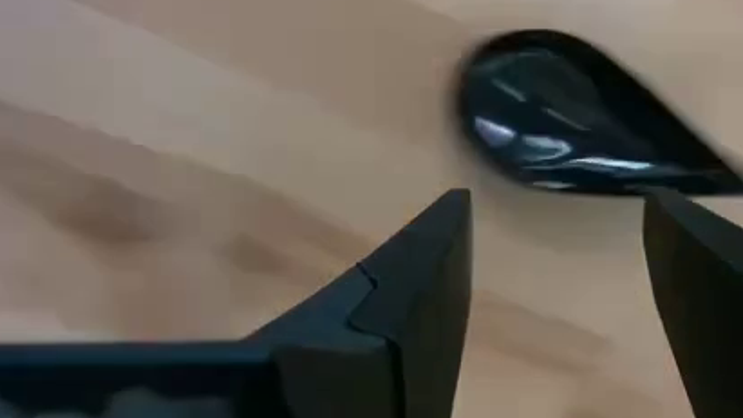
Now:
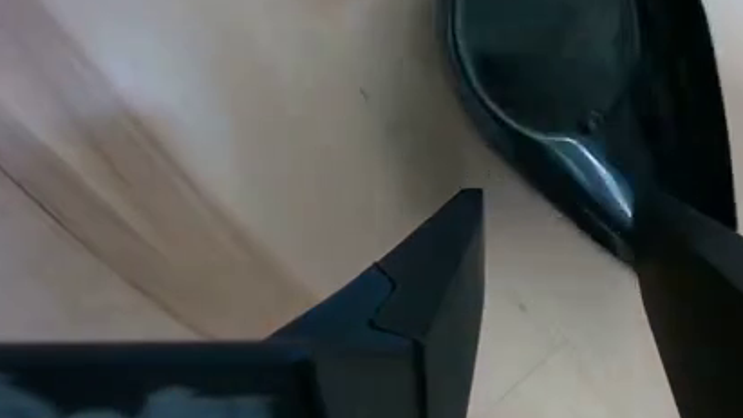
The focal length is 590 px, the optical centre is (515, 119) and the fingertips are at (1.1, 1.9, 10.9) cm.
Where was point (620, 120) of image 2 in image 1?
[606, 127]
